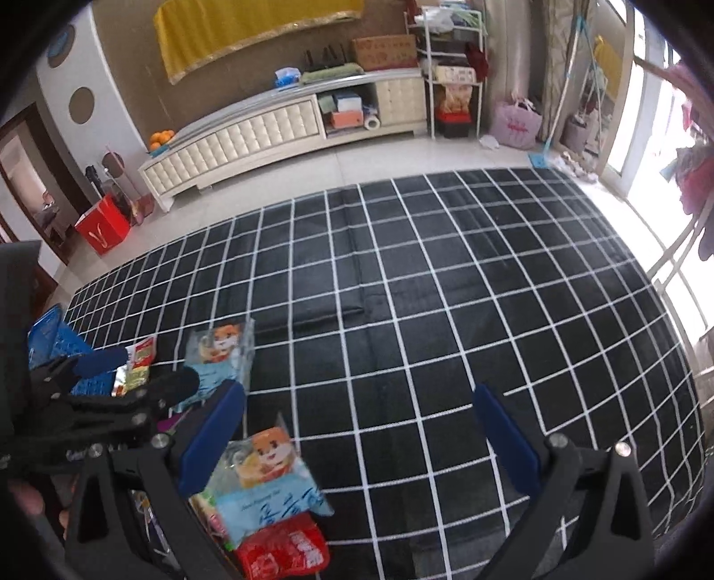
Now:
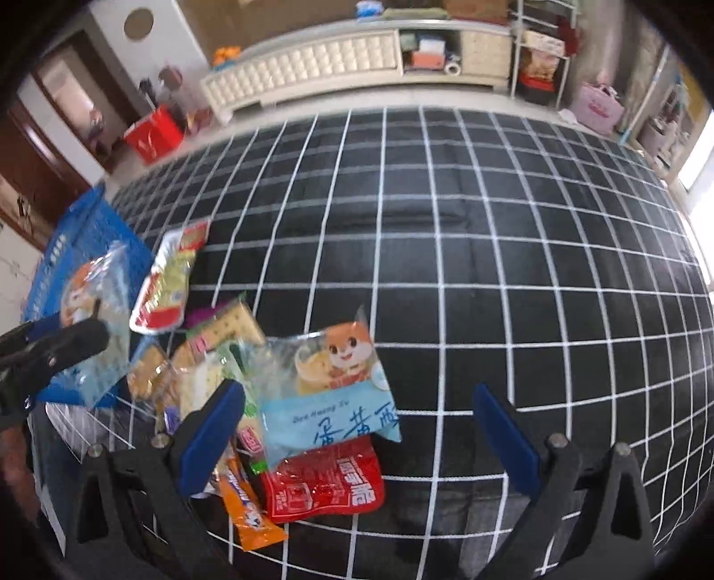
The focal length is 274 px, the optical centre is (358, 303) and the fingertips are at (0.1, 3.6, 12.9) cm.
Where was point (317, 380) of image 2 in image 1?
[253, 477]
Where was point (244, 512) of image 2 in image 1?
out of view
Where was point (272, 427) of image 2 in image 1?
[228, 514]
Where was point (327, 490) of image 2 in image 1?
[287, 557]
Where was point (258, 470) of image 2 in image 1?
[230, 548]
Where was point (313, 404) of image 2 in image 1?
[254, 494]
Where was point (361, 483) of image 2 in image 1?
[311, 549]
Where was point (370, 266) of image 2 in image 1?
[287, 371]
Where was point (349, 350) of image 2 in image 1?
[272, 451]
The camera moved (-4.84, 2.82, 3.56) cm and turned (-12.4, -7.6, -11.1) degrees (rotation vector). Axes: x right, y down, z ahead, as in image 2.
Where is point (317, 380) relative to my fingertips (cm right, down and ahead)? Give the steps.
In image 1: (253, 477)
Lens distortion: too large to triangulate
Depth by eye: about 15.4 cm
Right of the camera: about -2.4 cm
Down from the camera: about 4.5 cm
Offset = (right, down, depth) - fingertips = (-2.4, 4.5, 15.4) - (0.1, 3.6, 12.9) = (-2.5, 0.9, 2.5) cm
Between the fingers? no
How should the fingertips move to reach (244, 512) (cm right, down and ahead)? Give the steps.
In image 1: out of view, so can't triangulate
Depth by eye: about 13.5 cm
Right of the camera: about -7.9 cm
Down from the camera: about 14.4 cm
Offset = (right, down, depth) - fingertips = (-7.9, 14.4, 13.5) - (0.1, 3.6, 12.9) = (-8.0, 10.8, 0.6) cm
Between the fingers? no
